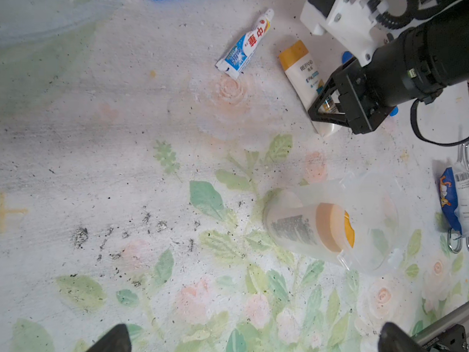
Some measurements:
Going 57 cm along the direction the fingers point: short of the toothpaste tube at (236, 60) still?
no
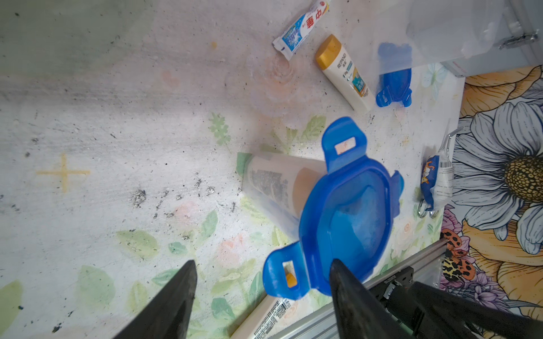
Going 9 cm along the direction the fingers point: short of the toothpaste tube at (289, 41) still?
yes
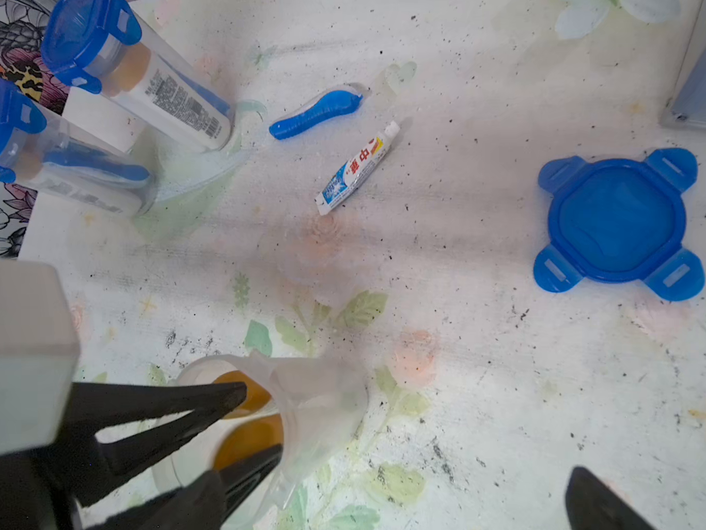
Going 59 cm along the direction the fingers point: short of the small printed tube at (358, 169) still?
no
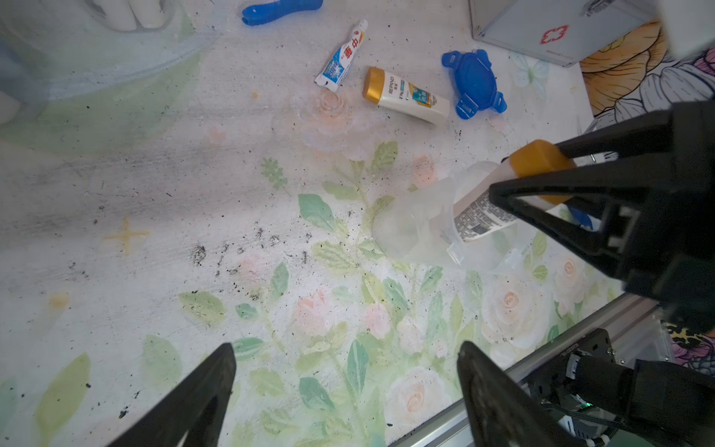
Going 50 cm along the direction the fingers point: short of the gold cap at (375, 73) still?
no
